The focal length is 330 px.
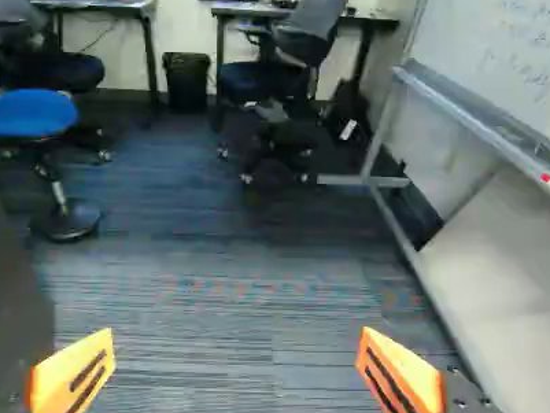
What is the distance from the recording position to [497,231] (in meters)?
1.24

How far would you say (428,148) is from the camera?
1.98 m

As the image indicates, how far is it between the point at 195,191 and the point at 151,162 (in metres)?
0.45

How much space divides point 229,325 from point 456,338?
80.0 centimetres

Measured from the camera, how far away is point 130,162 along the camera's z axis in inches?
80.75

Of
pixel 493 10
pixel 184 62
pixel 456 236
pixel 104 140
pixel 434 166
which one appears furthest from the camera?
pixel 184 62

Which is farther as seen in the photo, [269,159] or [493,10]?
[269,159]

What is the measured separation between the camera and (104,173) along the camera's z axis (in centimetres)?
190.1

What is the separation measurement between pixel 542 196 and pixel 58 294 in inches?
65.84

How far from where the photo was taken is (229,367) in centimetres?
101.2

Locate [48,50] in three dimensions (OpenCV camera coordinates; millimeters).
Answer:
(-1351, -933, 1949)

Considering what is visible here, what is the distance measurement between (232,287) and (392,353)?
3.973 feet

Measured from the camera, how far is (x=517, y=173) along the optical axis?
121.8 centimetres

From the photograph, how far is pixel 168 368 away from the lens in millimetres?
970

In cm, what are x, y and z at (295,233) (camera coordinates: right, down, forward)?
(9.6, 14.1, 166.1)

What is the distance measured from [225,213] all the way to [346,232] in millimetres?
625

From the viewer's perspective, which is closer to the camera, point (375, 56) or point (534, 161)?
point (534, 161)

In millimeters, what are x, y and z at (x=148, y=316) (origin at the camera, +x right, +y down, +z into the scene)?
(-470, 405, 1126)

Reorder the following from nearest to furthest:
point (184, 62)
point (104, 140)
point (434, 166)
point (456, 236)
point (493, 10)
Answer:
1. point (493, 10)
2. point (456, 236)
3. point (434, 166)
4. point (104, 140)
5. point (184, 62)

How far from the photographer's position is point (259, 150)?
2.17m

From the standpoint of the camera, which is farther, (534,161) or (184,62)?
(184,62)

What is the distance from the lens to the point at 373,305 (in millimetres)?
1344

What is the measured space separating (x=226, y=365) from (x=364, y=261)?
2.707 ft
